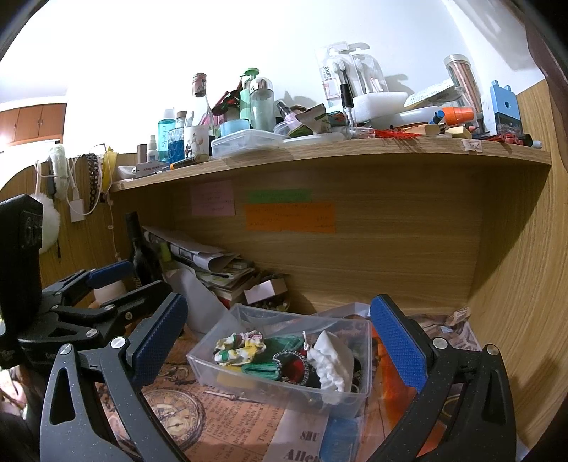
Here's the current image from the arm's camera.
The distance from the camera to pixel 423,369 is 5.5 cm.
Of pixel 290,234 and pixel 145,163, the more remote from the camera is pixel 290,234.
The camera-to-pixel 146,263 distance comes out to 39.1 cm.
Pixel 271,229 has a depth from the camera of 49.5 cm.
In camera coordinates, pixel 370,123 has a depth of 20.7 cm.
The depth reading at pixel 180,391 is 27.3 cm.
